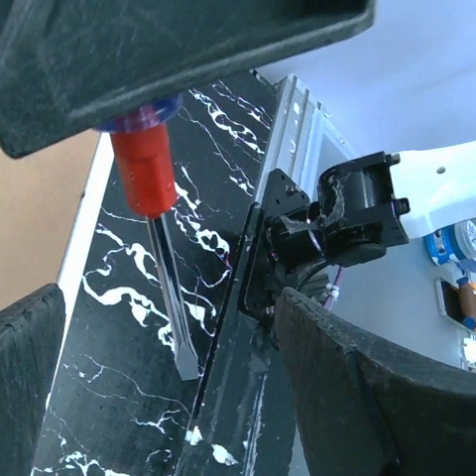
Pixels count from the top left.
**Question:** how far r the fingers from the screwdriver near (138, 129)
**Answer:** 6.9 centimeters

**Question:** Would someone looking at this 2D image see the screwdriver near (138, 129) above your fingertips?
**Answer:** yes

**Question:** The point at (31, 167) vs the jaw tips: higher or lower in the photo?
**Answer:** higher

